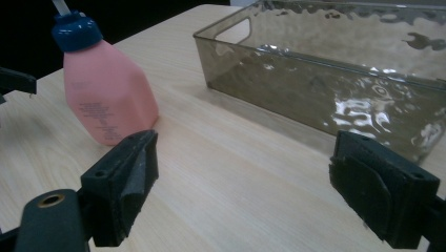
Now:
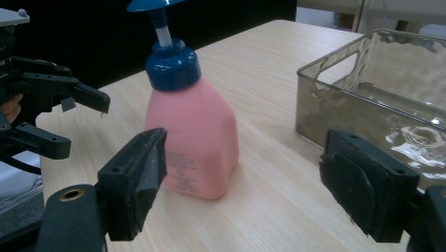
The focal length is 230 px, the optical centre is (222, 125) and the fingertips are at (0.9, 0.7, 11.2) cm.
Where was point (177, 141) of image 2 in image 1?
[91, 92]
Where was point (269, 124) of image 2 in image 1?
[187, 86]
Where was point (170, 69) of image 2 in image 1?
[73, 32]
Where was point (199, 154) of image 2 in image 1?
[112, 102]
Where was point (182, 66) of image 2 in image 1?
[83, 30]
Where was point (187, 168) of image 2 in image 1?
[107, 116]
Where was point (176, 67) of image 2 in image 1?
[77, 30]
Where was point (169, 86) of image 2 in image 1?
[75, 46]
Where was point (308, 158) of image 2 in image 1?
[216, 103]
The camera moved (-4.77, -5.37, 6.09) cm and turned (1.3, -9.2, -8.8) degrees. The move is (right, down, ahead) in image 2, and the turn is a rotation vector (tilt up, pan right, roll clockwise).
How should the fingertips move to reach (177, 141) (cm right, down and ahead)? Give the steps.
Match in image 1: (91, 92)
Lens distortion: small
Corrected for the turn = (91, 92) rotated by (-1.3, 9.2, 8.8) degrees = (142, 84)
Parallax in y = 84 − 141 = -57 px
Pixels from centre = 84 − 125 = -41 px
Depth = (focal length × move down − pixels from centre × move ahead) ÷ parallax = (230 × (-5.37) − (-41) × 6.09) ÷ (-57) = (-1235.1 − (-249.69)) ÷ (-57) = -985.41 ÷ (-57) = 17.3 cm
Right of the camera = (x − centre x) × depth ÷ focal length = (177 − 222) × 17.3 ÷ 230 = -3.4 cm
Down from the camera = (y − centre y) × depth ÷ focal length = (141 − 125) × 17.3 ÷ 230 = 1.2 cm
From the fingertips = (right, down, depth) − fingertips = (-3.4, 1.2, 17.3) − (0.9, 0.7, 11.2) = (-4.3, 0.5, 6.1) cm
Would the fingertips close on that exact spot? no
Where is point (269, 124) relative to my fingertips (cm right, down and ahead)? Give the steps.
Match in image 1: (187, 86)
Lens distortion: small
Corrected for the turn = (187, 86) rotated by (-1.3, 9.2, 8.8) degrees = (230, 90)
Parallax in x = 230 − 269 = -39 px
Pixels from centre = 230 − 222 = 8 px
Depth = (focal length × move right − pixels from centre × move ahead) ÷ parallax = (230 × (-4.77) − 8 × 6.09) ÷ (-39) = (-1097.1 − 48.72) ÷ (-39) = -1145.82 ÷ (-39) = 29.4 cm
Right of the camera = (x − centre x) × depth ÷ focal length = (269 − 222) × 29.4 ÷ 230 = 6.0 cm
Down from the camera = (y − centre y) × depth ÷ focal length = (124 − 125) × 29.4 ÷ 230 = -0.1 cm
From the fingertips = (right, down, depth) − fingertips = (6.0, -0.1, 29.4) − (0.9, 0.7, 11.2) = (5.1, -0.8, 18.2) cm
Would the fingertips close on that exact spot? no
